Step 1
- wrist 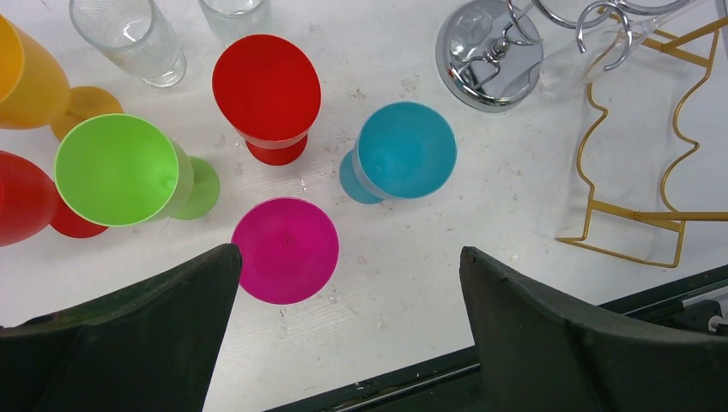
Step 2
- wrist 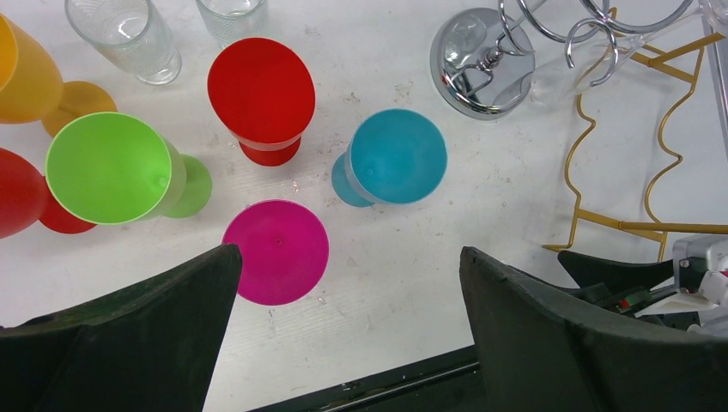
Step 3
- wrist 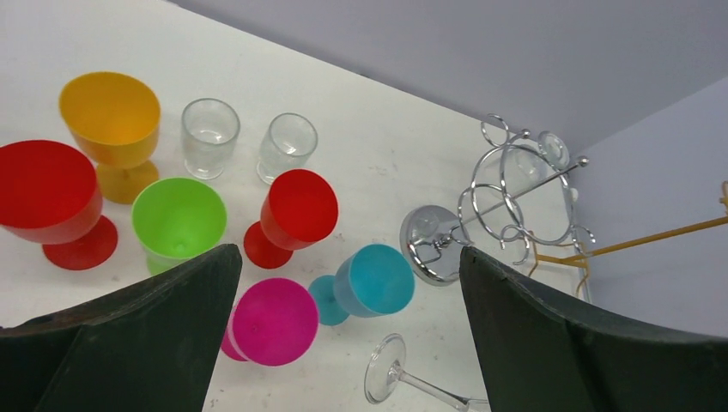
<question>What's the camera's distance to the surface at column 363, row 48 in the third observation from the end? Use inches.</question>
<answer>18.5 inches</answer>
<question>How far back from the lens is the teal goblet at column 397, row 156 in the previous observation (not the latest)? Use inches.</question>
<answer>15.1 inches</answer>
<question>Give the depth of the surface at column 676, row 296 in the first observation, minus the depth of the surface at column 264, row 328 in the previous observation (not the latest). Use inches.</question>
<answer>3.8 inches</answer>
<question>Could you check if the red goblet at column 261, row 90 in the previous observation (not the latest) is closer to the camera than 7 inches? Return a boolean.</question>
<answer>false</answer>
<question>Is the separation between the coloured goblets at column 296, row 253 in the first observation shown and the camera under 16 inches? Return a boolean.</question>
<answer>true</answer>
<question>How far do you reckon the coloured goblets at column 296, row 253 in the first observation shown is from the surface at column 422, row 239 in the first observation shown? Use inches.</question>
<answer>9.0 inches</answer>
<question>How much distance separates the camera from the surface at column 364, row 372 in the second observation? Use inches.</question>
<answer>18.5 inches</answer>
